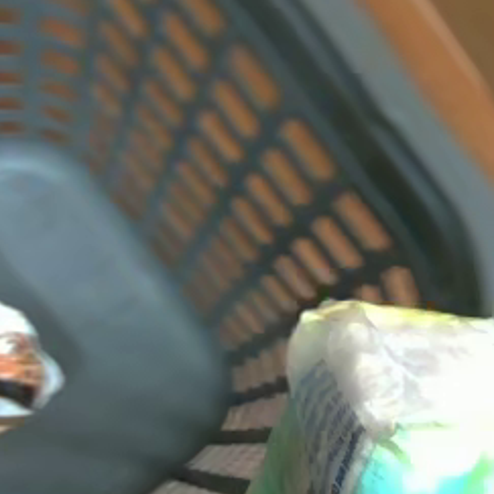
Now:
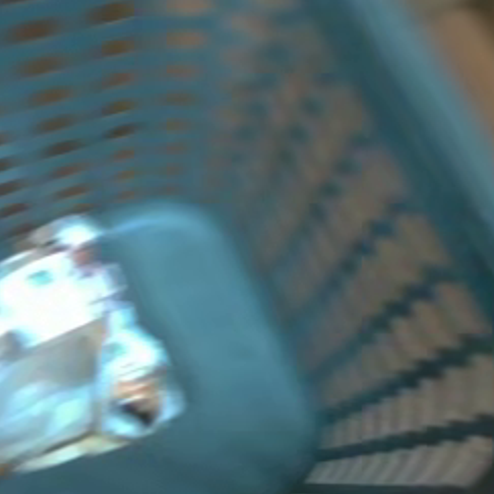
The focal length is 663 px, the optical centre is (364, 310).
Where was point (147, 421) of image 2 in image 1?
[30, 396]
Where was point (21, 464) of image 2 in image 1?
out of view
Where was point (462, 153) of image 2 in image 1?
[348, 41]
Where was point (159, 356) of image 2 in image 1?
[26, 324]
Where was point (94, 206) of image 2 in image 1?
out of view
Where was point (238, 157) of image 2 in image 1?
[85, 80]
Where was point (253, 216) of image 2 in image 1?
[114, 148]
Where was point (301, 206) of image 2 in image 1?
[169, 128]
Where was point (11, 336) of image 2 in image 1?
out of view
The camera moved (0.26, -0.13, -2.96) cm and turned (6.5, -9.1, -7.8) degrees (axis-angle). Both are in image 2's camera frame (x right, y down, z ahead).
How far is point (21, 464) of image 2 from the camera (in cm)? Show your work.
Same point in image 1: out of view, so can't triangulate
Estimated depth ≈ 37.3 cm
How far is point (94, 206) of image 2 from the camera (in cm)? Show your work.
Same point in image 1: out of view, so can't triangulate
Estimated depth ≈ 43.0 cm
